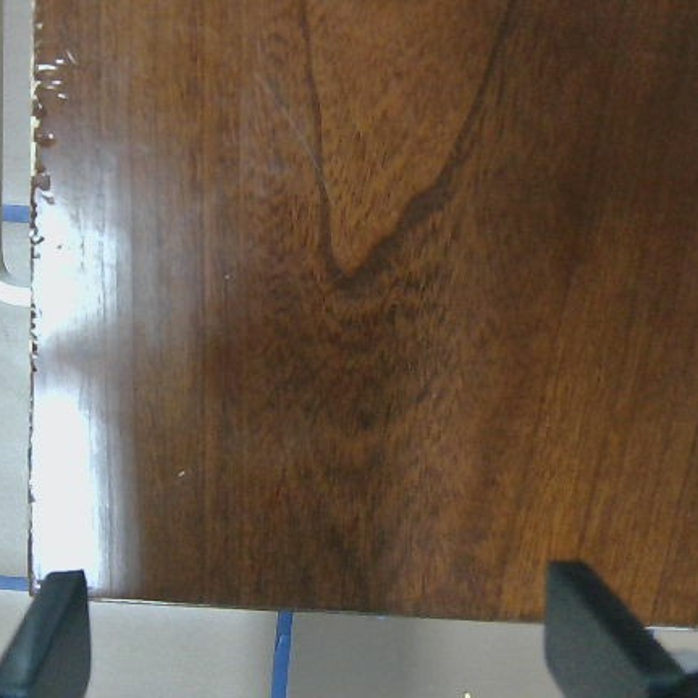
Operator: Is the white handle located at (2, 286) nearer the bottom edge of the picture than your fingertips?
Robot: no
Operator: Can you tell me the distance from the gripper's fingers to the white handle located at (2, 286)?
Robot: ~185 mm
